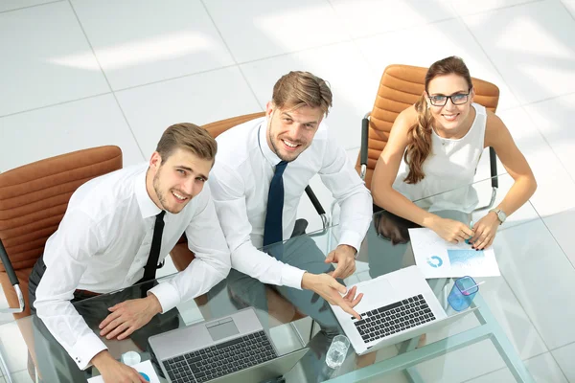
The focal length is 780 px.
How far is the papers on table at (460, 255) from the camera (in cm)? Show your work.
Opposite edges: (413, 253), (494, 251)
Actual size ≈ 31.4 cm
Apparent size = √((494 − 413)² + (253 − 251)²) = 81 px
Depth = focal length × actual size / apparent size = 780 × 31.4 / 81 = 302.4 cm
